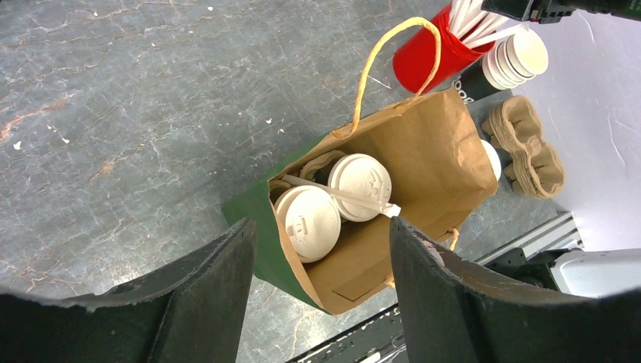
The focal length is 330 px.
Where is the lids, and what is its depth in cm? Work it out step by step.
Pixel: (310, 223)
Endpoints: (311, 187), (313, 261)
Size in the image = √((313 − 311)² + (261 − 187)²) = 74 px
Physical size ≈ 8.3 cm
Depth = focal length × physical size / size in the image = 330 × 8.3 / 74 = 37.0 cm
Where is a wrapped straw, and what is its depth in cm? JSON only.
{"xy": [341, 195], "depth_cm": 40.8}
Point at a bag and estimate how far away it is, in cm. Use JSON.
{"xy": [423, 151], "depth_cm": 37.8}
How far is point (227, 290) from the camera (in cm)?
10.5
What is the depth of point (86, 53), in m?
0.44
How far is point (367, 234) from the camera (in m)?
0.39
